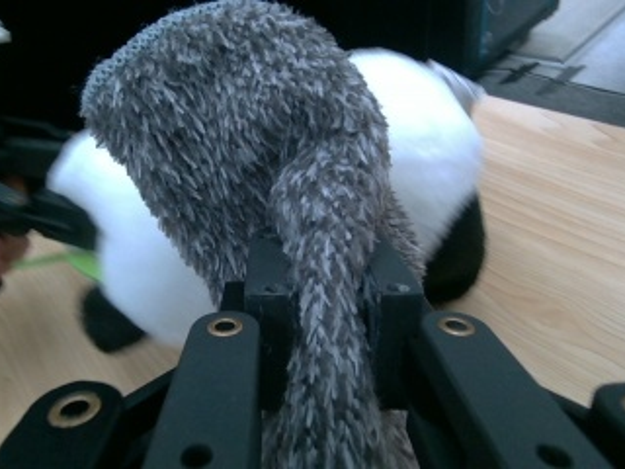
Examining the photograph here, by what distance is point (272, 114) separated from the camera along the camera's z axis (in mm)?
91

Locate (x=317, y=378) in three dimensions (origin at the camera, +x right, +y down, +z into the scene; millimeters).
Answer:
(1, 25, 74)

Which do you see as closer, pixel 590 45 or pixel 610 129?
pixel 610 129

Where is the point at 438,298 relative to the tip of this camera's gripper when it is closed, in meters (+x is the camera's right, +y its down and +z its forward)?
(0.077, 0.031, 0.157)

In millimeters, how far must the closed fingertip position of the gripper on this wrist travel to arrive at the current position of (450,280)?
171

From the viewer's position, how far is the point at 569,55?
161.7cm

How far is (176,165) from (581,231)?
287 mm

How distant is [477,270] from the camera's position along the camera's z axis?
27.0 cm

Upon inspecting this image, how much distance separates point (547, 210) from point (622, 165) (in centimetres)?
7.0

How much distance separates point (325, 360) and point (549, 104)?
163.6cm

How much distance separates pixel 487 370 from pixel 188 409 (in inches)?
1.68

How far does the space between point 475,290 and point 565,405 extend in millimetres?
221

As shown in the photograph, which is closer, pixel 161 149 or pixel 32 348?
pixel 161 149

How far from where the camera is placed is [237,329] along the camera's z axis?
2.77 inches

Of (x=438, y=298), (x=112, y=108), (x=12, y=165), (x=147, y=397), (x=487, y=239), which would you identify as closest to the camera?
(x=147, y=397)

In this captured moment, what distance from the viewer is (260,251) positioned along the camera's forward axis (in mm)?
89

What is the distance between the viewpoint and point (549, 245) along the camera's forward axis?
0.949 ft

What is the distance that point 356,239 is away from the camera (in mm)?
85

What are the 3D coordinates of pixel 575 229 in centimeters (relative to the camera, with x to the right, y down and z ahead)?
(17.3, -0.3, 29.4)

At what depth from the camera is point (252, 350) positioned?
0.212ft

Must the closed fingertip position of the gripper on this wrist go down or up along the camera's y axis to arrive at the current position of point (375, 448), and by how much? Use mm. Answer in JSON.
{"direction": "down", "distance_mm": 28}

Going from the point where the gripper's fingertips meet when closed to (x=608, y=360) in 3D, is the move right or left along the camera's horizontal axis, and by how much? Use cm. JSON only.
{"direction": "right", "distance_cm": 15.5}

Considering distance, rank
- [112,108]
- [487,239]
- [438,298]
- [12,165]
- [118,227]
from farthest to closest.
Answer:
1. [487,239]
2. [438,298]
3. [12,165]
4. [118,227]
5. [112,108]

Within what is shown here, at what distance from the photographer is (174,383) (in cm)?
5.7

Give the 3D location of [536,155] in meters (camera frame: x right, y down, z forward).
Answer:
(0.176, -0.063, 0.349)

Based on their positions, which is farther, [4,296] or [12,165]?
[4,296]
